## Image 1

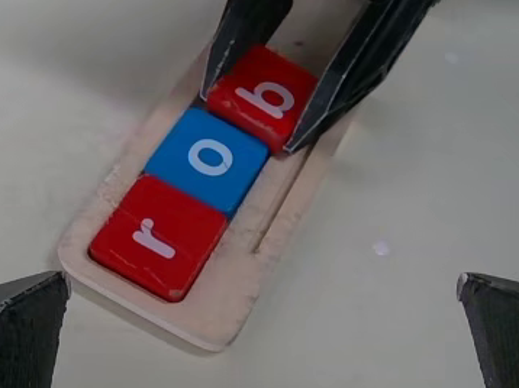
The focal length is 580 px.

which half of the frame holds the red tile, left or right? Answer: Left.
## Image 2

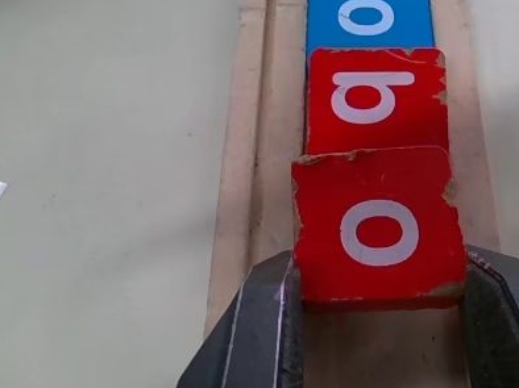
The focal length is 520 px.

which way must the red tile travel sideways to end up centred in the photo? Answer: Left.
